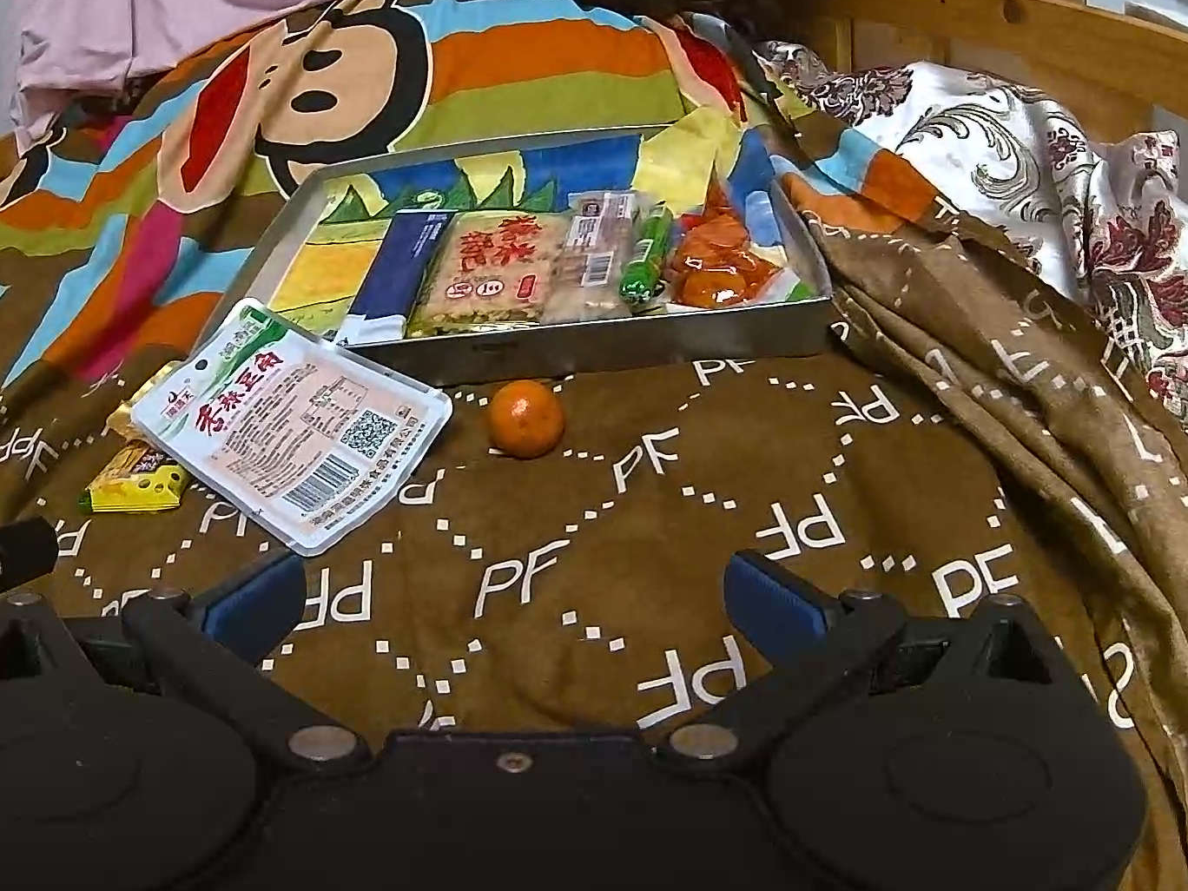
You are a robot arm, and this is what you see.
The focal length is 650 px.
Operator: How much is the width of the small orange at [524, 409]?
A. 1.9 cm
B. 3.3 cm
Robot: B
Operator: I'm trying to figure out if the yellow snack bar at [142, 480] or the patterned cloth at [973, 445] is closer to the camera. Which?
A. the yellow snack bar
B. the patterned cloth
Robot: B
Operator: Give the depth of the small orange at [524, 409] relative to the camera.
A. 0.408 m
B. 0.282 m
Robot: B
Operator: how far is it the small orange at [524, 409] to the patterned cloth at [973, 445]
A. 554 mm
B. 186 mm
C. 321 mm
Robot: B
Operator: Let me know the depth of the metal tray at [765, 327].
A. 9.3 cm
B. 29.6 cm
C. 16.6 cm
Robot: B
